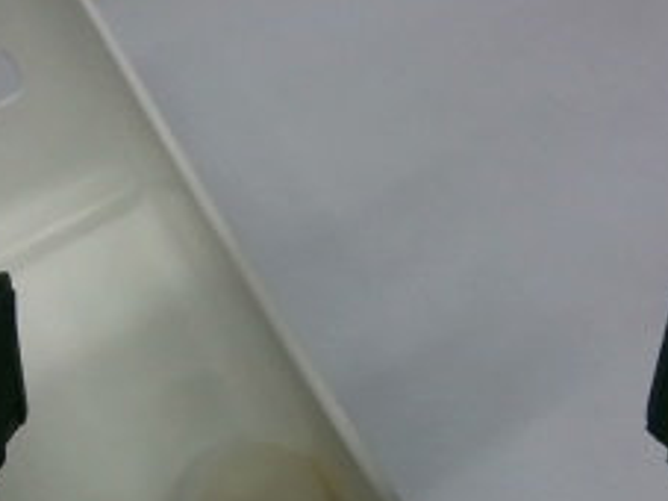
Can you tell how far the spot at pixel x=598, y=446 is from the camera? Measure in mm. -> 220 mm
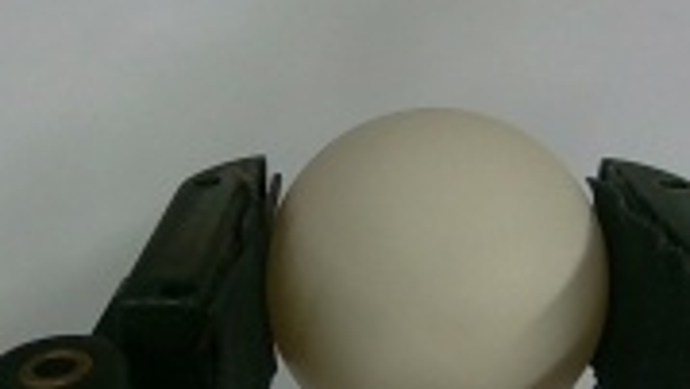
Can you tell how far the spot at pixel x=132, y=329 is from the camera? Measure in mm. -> 74 mm
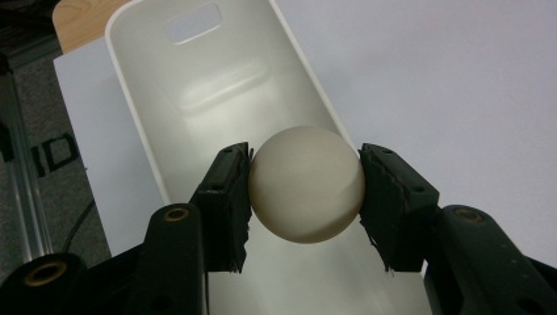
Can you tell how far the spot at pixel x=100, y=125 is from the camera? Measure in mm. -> 262 mm
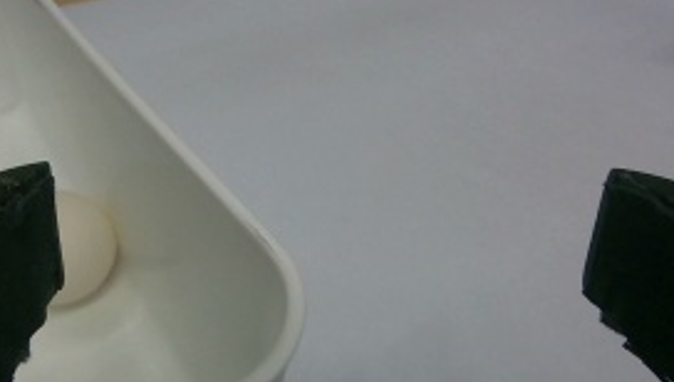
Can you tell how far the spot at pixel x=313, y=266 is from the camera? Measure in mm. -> 224 mm
